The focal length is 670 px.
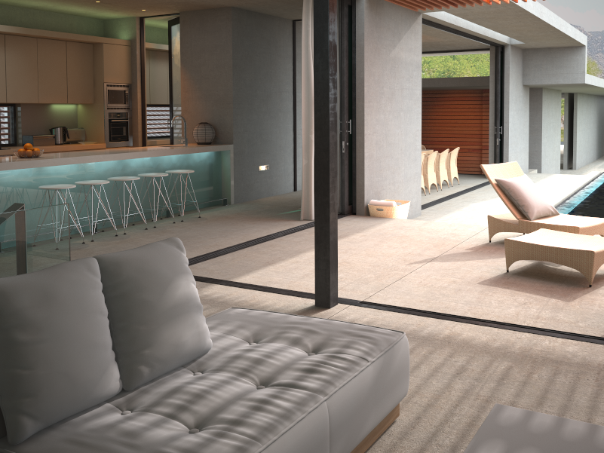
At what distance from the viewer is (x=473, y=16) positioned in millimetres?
10754

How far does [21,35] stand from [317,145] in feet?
21.1

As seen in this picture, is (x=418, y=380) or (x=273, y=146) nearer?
(x=418, y=380)

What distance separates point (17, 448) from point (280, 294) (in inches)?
125

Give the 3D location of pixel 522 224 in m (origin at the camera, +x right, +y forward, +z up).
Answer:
(2.25, 6.85, 0.03)

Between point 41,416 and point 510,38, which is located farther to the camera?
point 510,38

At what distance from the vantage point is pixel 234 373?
8.64 feet

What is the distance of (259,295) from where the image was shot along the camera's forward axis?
16.9 feet

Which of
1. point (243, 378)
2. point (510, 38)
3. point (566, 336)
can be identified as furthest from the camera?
point (510, 38)

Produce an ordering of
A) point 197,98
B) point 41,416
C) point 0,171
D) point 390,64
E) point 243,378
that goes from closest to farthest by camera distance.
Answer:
point 41,416, point 243,378, point 0,171, point 390,64, point 197,98

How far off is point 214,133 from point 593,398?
24.4 ft

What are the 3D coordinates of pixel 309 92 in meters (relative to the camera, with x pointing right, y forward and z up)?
(0.10, 8.28, 1.69)

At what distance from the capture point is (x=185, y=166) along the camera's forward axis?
9265 millimetres

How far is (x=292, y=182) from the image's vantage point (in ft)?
37.7

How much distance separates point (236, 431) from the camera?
215 centimetres

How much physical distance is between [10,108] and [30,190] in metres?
3.29

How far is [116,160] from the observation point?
321 inches

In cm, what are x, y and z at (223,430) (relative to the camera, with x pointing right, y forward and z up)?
(-24, 217, -63)

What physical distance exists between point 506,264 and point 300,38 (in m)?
6.77

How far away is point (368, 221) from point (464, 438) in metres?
5.65

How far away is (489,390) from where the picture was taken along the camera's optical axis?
3431mm

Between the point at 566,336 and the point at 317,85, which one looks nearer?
the point at 566,336

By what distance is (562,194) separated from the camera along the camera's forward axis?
532 inches
